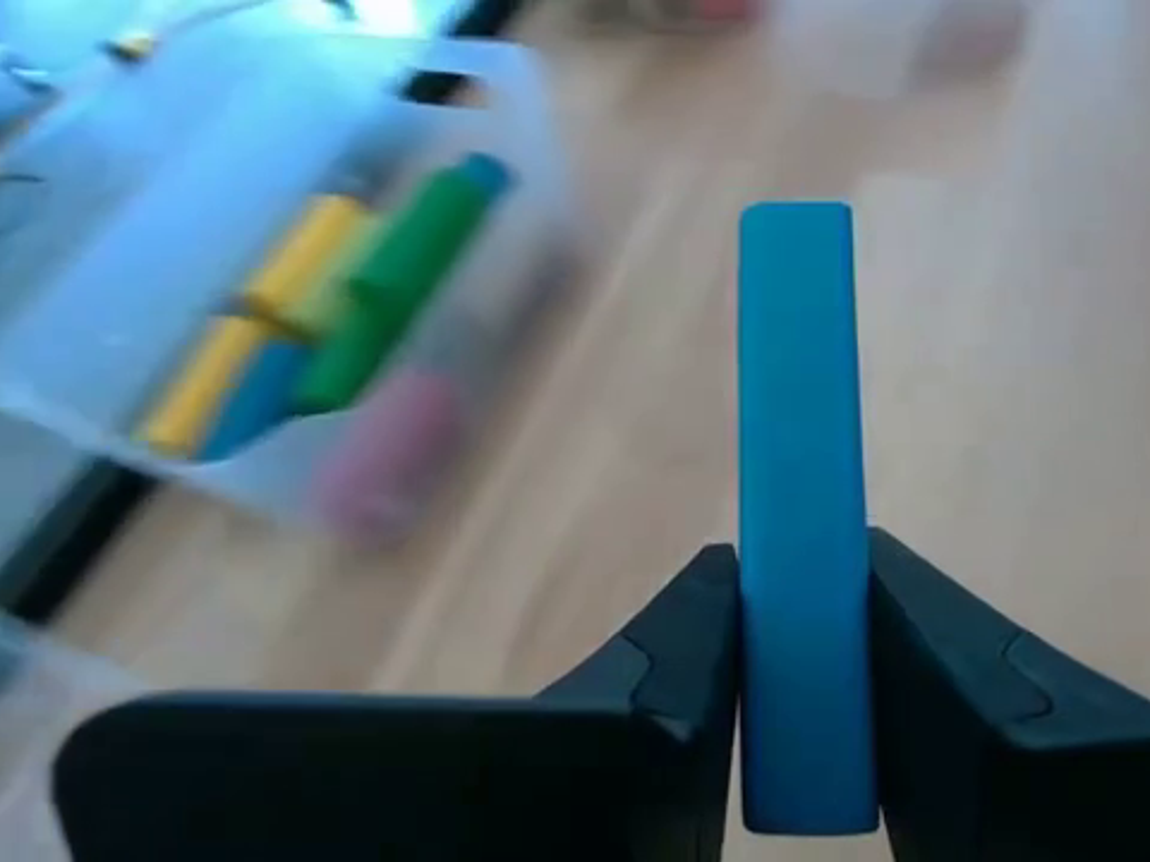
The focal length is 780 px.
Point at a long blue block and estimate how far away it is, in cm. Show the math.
Location: (810, 765)
Opposite edges: (741, 520), (863, 518)
Size in the image = sqrt((863 - 741)**2 + (520 - 518)**2) = 122 px
Physical size ~ 1.4 cm
Depth = focal length * physical size / size in the image = 780 * 1.4 / 122 = 9.0 cm
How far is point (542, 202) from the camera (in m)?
0.323
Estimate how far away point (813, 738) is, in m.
0.082
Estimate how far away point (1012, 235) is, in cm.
30.6
